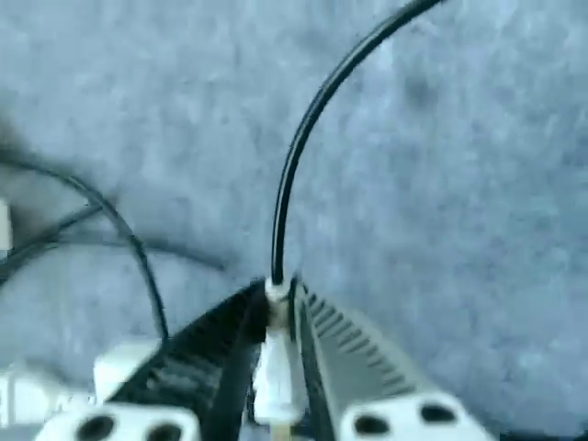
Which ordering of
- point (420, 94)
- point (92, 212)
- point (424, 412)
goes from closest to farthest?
point (424, 412)
point (420, 94)
point (92, 212)

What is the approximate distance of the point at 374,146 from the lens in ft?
0.43

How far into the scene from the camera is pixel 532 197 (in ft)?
0.42

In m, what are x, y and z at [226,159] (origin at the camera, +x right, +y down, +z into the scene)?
(-0.023, -0.021, 0.139)

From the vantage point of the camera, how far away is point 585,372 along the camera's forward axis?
0.14 m

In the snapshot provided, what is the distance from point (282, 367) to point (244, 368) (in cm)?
2.6

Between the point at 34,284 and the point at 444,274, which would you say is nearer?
the point at 444,274

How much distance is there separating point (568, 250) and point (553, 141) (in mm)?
35

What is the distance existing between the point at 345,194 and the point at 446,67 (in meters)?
0.05

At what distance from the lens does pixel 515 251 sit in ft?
0.44

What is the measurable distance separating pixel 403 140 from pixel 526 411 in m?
0.11

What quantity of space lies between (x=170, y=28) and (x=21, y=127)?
0.07 meters

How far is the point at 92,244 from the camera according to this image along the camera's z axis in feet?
0.52

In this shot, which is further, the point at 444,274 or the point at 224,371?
the point at 444,274

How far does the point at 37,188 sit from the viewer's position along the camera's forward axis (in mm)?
153

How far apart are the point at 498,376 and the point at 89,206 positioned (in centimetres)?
16.0

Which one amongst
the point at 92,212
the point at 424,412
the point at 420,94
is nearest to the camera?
the point at 424,412

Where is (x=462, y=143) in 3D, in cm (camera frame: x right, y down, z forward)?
(5.1, -2.4, 12.7)

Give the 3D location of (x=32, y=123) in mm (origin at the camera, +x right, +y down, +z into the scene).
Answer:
(-92, -34, 146)

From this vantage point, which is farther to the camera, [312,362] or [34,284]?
[34,284]

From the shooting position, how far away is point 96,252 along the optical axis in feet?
0.52

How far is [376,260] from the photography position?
14.2 cm

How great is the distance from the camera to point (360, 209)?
0.14 meters
